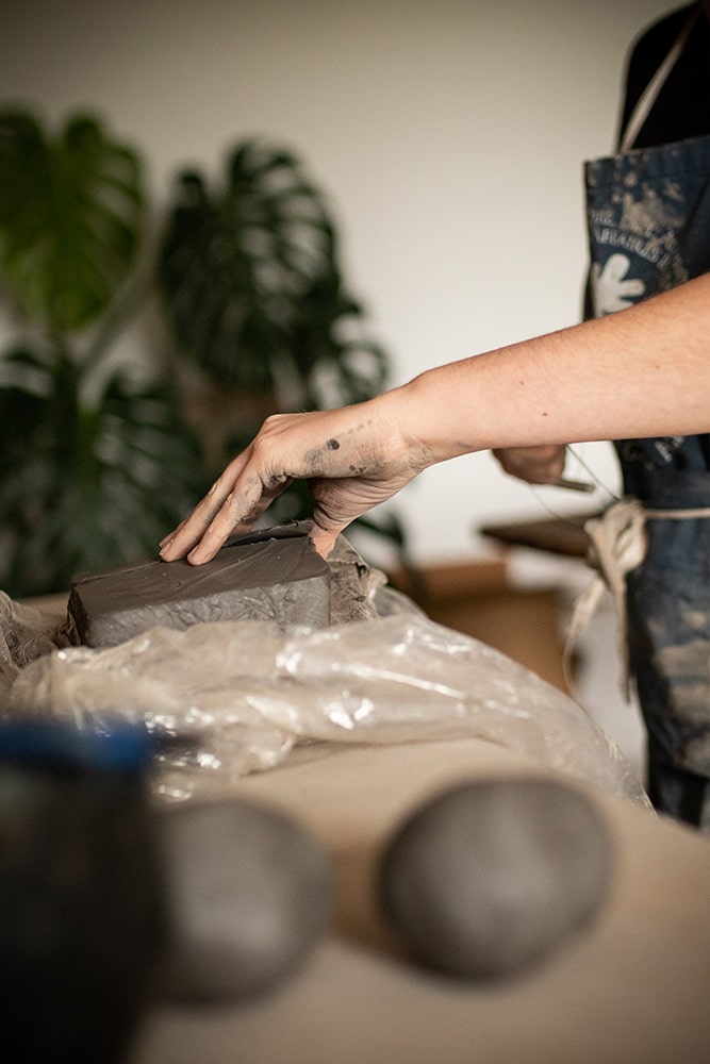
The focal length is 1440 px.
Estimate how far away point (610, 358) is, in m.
0.949
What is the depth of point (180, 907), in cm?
64.4
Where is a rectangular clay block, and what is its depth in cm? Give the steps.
Pixel: (205, 589)
Edges: (69, 611), (329, 570)
Size in the image = √((329 − 69)² + (611 − 570)²) = 263 px
Physical size ≈ 18.1 cm
Distance from the camera = focal length × physical size / size in the image = 1440 × 18.1 / 263 = 99.1 cm
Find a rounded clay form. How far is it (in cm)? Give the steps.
Pixel: (496, 875)
Edges: (387, 919), (607, 828)
Size in the image = √((607 − 387)² + (919 − 828)²) = 238 px
Physical size ≈ 10.9 cm
Distance from the camera = focal length × physical size / size in the image = 1440 × 10.9 / 238 = 65.9 cm
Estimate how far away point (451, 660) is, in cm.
89.5
